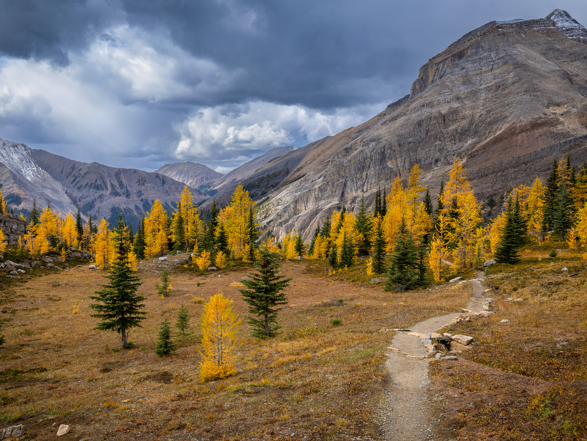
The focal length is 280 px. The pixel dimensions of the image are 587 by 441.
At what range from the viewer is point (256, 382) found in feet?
50.5

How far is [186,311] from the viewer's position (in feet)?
93.8

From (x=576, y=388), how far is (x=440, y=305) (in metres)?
21.0

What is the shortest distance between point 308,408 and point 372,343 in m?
8.93

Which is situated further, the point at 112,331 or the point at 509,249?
the point at 509,249

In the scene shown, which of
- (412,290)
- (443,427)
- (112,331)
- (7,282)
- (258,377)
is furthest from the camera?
(7,282)

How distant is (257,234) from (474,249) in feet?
153

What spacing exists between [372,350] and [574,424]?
10.6 metres

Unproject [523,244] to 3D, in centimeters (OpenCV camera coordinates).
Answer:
(4362, 471, 5540)

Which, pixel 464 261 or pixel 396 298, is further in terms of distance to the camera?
pixel 464 261

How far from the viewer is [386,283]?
135 ft

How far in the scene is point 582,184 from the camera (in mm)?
64930

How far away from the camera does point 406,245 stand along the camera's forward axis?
3984cm

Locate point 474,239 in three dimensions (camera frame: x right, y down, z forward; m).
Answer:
(26.73, 2.86, 42.99)

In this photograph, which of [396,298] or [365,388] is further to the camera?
[396,298]

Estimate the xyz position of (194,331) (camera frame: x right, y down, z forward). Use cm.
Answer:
(-1051, 1183, 2978)

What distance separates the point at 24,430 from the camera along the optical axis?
12057 millimetres

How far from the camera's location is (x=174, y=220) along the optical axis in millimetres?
74560

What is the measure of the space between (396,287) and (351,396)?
30509mm

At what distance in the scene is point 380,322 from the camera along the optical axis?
2494cm

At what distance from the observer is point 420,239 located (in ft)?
156

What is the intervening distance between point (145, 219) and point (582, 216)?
297ft

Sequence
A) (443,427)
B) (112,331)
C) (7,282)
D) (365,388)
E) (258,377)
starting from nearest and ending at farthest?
(443,427) → (365,388) → (258,377) → (112,331) → (7,282)
